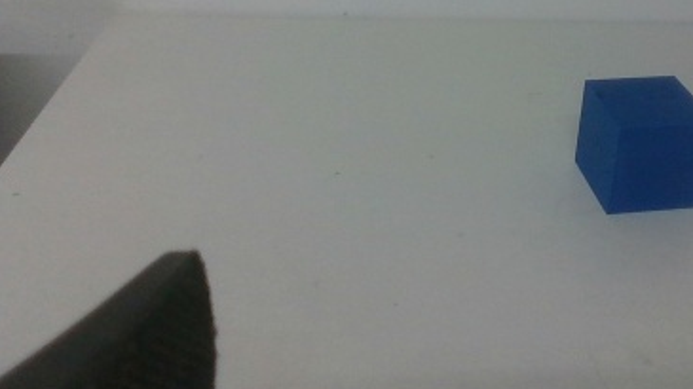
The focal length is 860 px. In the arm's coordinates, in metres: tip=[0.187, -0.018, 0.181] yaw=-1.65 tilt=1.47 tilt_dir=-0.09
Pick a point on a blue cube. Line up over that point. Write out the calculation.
Blue cube: pixel (648, 129)
Where the gripper would land: below the picture
Offset right in the picture ≈ 0.099 m
Offset up in the picture ≈ 0.272 m
Picture right, in the arm's axes = (cos(yaw), sin(yaw)) = (cos(-1.65), sin(-1.65)) = (-0.079, -0.997)
Picture up, in the arm's axes = (-sin(yaw), cos(yaw)) = (0.997, -0.079)
Move = offset right · picture right + offset up · picture up = 0.099 · (-0.079, -0.997) + 0.272 · (0.997, -0.079) = (0.263, -0.120) m
Target = tip + move = (0.187, -0.018) + (0.263, -0.120) = (0.450, -0.138) m
Length of the move = √(0.263² + (-0.120)²) = 0.289 m
Lined up before moving (within 0.02 m)? 0.289 ≥ 0.02, so no
